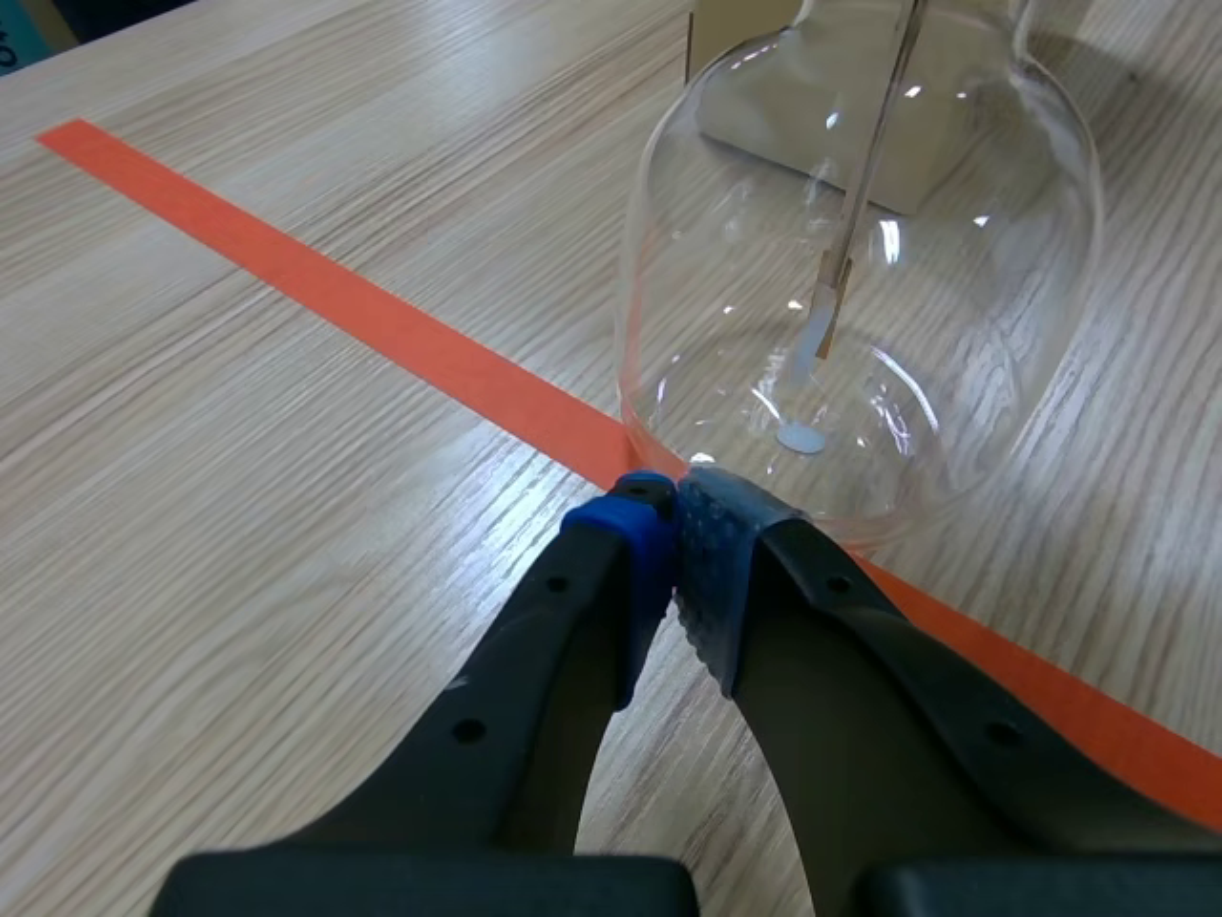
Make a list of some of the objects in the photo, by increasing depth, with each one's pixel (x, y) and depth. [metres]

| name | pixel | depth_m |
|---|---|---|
| orange tape strip | [1173, 770] | 0.146 |
| clear glass flask | [974, 239] | 0.247 |

